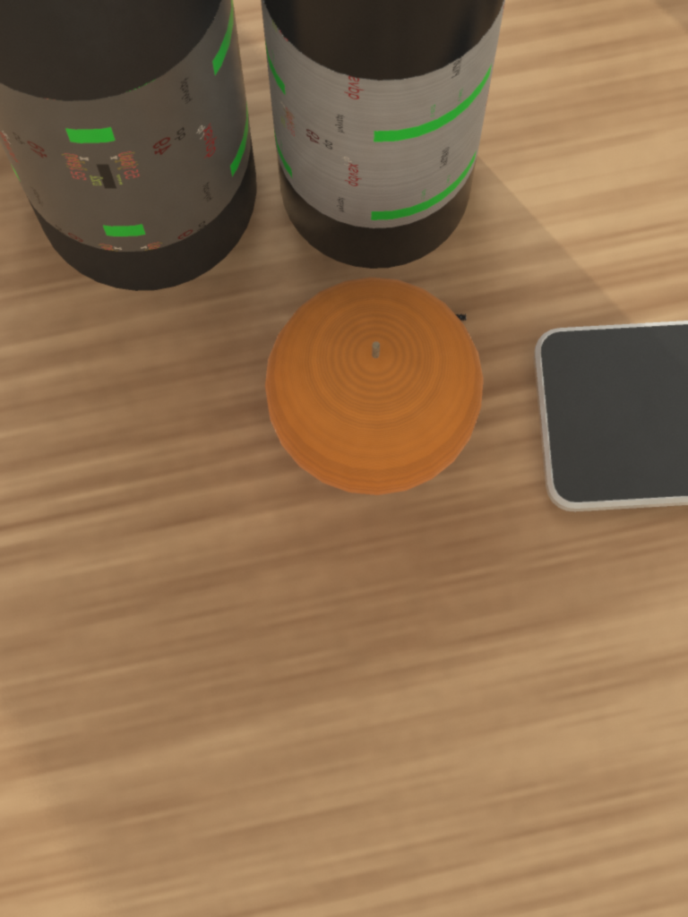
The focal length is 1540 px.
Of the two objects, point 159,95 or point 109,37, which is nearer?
point 109,37

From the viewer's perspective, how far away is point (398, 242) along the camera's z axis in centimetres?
58.1

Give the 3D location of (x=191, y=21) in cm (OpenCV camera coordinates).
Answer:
(-4.4, -12.5, 44.3)

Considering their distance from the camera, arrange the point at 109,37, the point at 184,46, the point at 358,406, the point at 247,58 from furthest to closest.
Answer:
the point at 247,58
the point at 358,406
the point at 184,46
the point at 109,37

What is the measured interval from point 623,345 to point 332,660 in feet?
0.532

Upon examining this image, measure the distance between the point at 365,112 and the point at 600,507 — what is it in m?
0.180

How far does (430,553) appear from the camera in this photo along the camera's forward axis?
575 millimetres

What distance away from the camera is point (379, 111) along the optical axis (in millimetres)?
478

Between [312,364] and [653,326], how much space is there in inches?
5.73

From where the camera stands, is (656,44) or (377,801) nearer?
(377,801)

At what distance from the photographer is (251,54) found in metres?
0.628

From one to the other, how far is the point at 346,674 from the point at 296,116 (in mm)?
200

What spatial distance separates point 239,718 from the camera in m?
0.560

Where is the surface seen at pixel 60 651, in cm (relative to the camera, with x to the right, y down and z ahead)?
(-10.4, 7.1, 56.6)

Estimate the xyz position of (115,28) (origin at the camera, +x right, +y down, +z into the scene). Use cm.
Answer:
(-6.2, -11.7, 41.9)

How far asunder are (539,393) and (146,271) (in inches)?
6.12

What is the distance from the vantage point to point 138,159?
494 millimetres

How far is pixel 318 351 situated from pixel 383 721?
13.8 centimetres

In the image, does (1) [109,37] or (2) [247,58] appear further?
(2) [247,58]

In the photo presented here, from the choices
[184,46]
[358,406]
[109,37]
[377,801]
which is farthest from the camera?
[377,801]

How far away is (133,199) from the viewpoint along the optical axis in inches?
20.49

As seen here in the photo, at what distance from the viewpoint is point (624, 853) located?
0.547 metres

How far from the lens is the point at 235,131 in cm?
53.3
